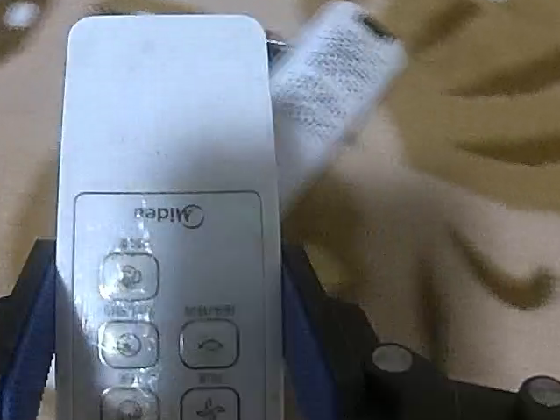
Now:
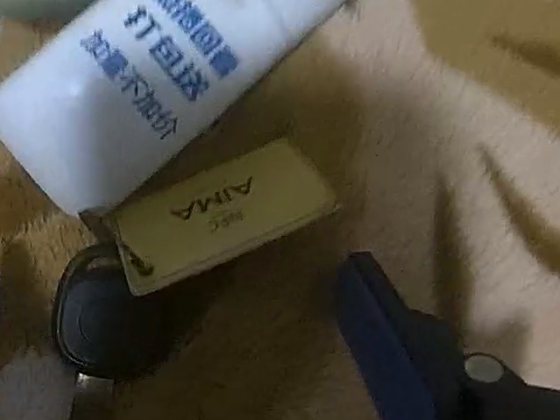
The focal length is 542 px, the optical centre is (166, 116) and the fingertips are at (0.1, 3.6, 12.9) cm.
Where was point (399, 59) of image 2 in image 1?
[387, 172]
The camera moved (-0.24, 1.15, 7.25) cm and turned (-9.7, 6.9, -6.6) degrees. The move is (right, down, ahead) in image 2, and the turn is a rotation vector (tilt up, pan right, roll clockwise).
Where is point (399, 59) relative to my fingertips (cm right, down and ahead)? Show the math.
Same point in image 1: (387, 172)
Lens distortion: significant, but it mostly cancels in the depth
Without the rotation = (387, 172) rotated by (9.7, -6.9, 6.6) degrees = (311, 100)
Shift in x = 311 - 399 = -88 px
Pixels from centre = 311 - 166 = 145 px
Depth = (focal length * move right - pixels from centre * move ahead) / shift = (542 * (-0.24) - 145 * 7.25) / (-88) = (-130.08 - 1051.25) / (-88) = -1181.33 / (-88) = 13.4 cm
Right of the camera ≈ 6.2 cm
Down from the camera ≈ -1.5 cm
From the fingertips = (right, down, depth) - fingertips = (6.2, -1.5, 13.4) - (0.1, 3.6, 12.9) = (6.1, -5.1, 0.5) cm
Between the fingers? no
